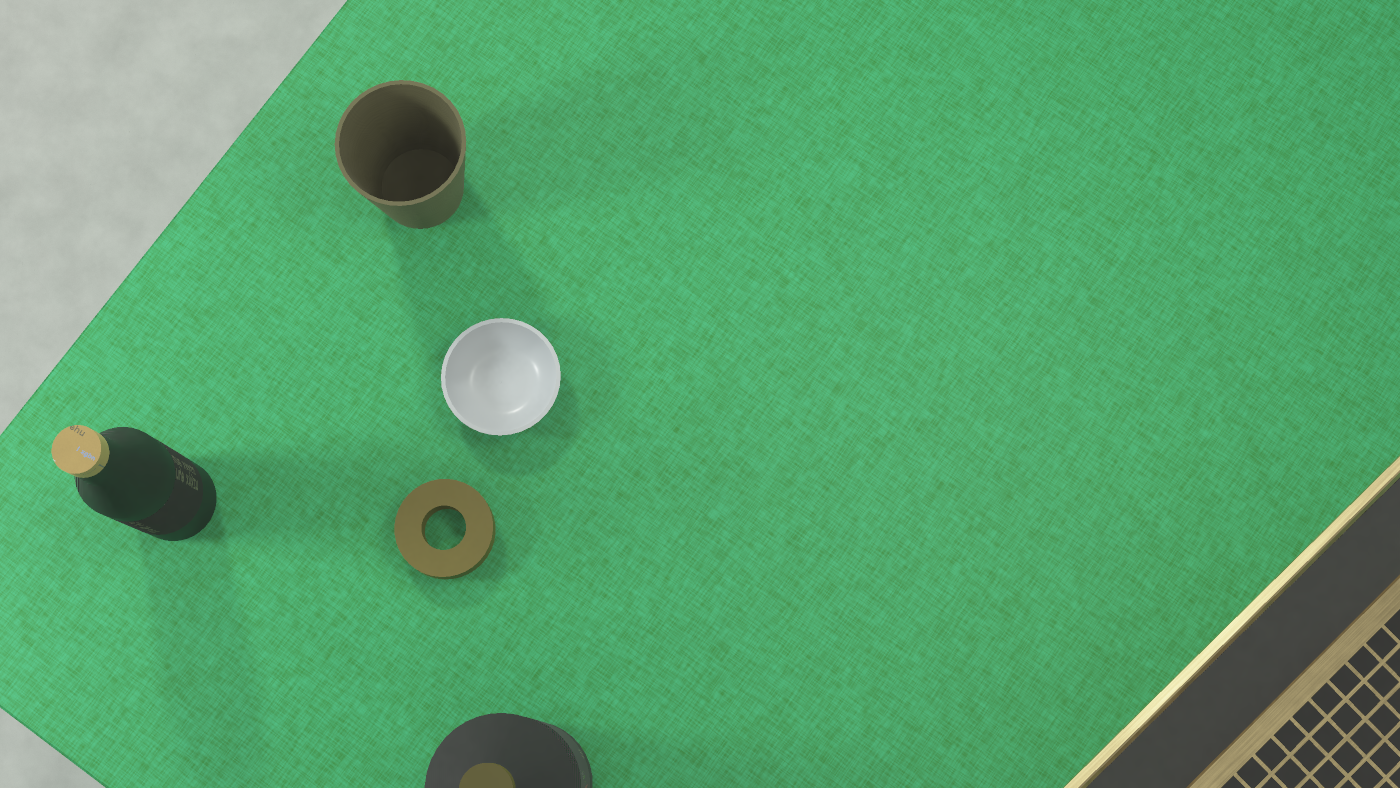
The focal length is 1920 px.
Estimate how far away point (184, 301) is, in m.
1.42
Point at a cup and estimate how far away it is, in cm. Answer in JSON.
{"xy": [404, 152], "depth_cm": 144.2}
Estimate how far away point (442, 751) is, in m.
1.13
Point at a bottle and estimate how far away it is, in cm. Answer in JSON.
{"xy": [137, 480], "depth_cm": 123.4}
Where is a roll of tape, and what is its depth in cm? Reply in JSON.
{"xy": [418, 518], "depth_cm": 137.6}
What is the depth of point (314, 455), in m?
1.40
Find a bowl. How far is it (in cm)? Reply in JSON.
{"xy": [500, 376], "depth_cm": 141.1}
